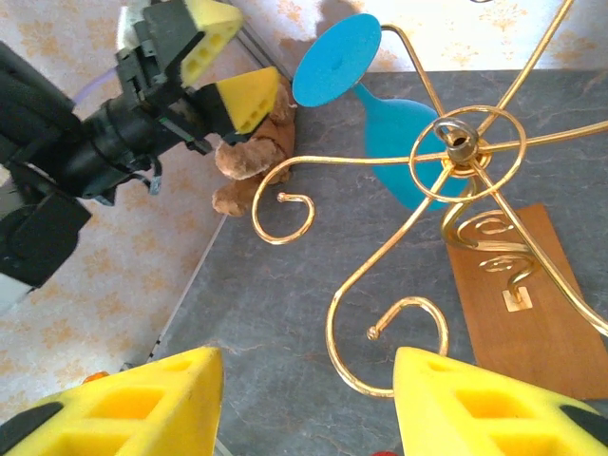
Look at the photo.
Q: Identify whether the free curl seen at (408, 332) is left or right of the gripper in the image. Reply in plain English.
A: right
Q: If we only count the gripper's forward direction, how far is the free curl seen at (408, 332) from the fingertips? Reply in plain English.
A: Close to 307 millimetres.
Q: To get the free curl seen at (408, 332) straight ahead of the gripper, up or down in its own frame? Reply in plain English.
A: You'd move down.
